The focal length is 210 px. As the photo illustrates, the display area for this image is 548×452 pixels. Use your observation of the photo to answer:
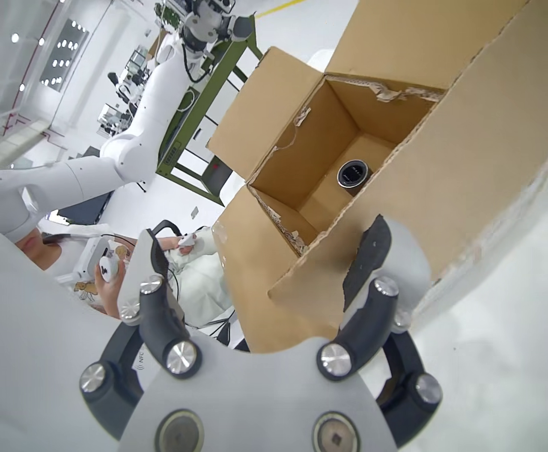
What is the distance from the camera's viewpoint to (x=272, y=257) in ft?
0.920

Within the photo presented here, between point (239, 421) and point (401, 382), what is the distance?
2.22 inches

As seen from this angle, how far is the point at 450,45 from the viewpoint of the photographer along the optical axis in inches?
7.04

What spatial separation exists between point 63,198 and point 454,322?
0.689 meters

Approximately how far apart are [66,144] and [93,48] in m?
2.352

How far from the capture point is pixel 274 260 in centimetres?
27.6

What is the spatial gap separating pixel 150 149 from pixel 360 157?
485 mm

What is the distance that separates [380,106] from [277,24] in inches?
137.07

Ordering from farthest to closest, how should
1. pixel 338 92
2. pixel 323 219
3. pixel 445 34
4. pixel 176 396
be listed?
1. pixel 323 219
2. pixel 338 92
3. pixel 445 34
4. pixel 176 396

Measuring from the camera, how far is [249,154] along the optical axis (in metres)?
0.385

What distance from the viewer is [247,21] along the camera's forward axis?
1.395 ft

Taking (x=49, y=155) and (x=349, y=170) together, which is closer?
(x=349, y=170)

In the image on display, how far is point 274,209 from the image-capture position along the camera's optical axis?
13.18 inches

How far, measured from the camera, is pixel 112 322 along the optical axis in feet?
1.063

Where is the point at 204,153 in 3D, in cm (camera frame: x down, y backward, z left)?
(-56.9, -176.5, 53.4)

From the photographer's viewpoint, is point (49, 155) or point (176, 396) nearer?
point (176, 396)

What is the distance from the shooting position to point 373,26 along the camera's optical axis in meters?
0.252

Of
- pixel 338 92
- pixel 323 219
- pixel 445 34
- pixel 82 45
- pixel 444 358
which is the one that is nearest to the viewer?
pixel 445 34

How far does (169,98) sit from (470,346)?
0.724 metres

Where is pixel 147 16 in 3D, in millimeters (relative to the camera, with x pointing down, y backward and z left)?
(-4886, -4498, 2837)

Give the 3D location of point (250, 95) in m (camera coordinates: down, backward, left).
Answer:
(-0.231, -0.375, 0.029)

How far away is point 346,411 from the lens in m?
0.046
